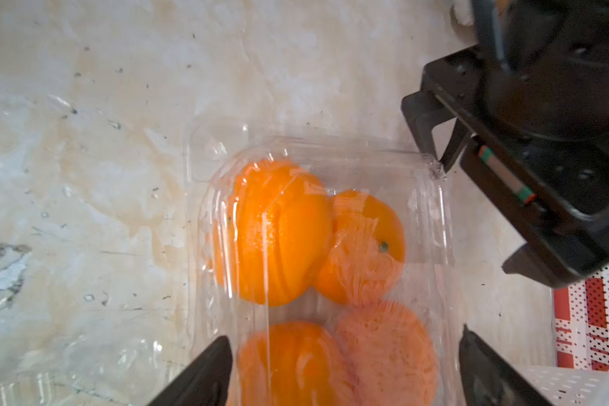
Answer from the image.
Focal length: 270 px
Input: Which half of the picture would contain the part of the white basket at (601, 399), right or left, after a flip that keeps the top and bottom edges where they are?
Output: left
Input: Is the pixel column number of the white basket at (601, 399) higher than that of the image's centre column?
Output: yes
